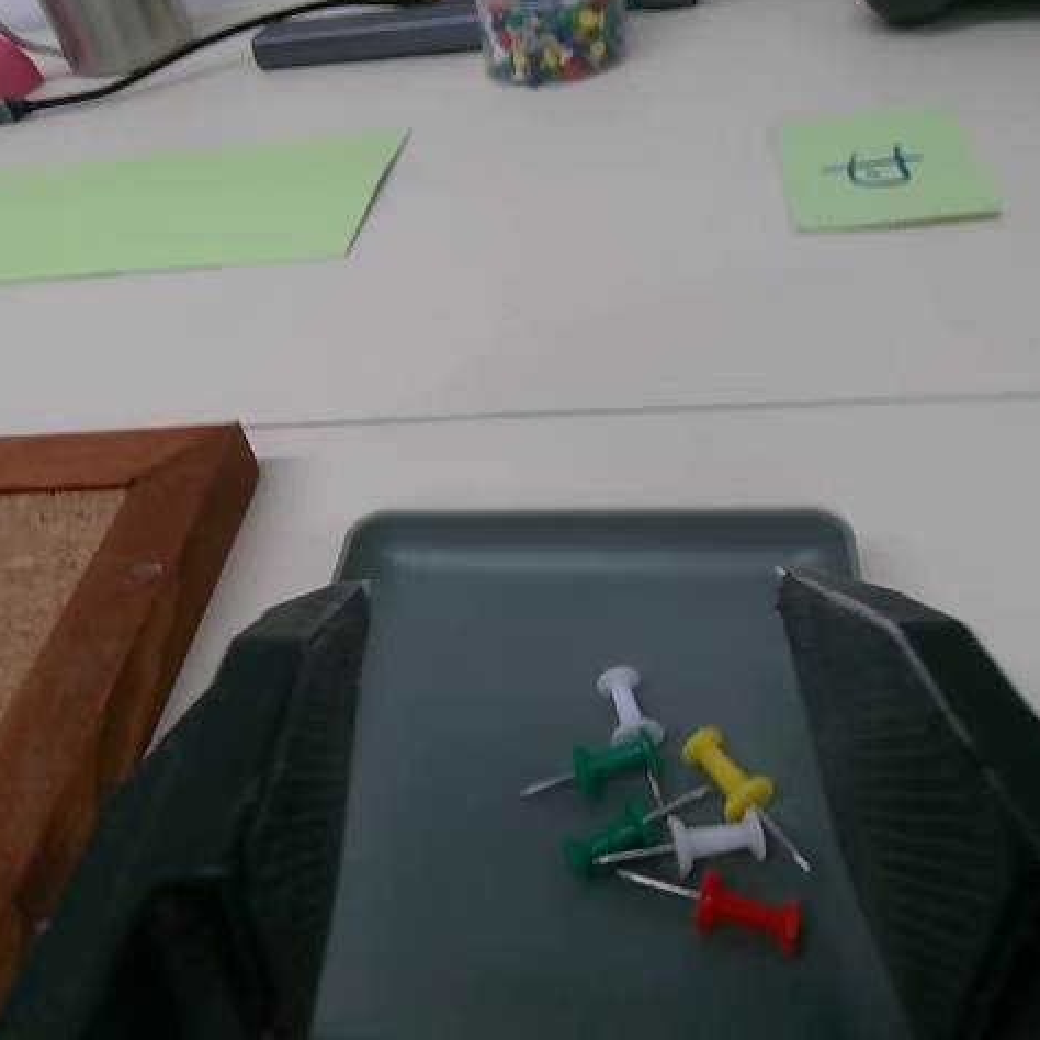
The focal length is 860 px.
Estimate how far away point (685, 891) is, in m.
0.12
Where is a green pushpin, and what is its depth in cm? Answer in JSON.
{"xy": [593, 766], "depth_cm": 13.6}
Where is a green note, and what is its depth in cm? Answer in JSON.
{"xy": [885, 167], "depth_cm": 26.9}
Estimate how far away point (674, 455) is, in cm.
19.0
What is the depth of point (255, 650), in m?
0.07
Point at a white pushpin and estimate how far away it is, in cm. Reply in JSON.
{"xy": [617, 683], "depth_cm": 14.6}
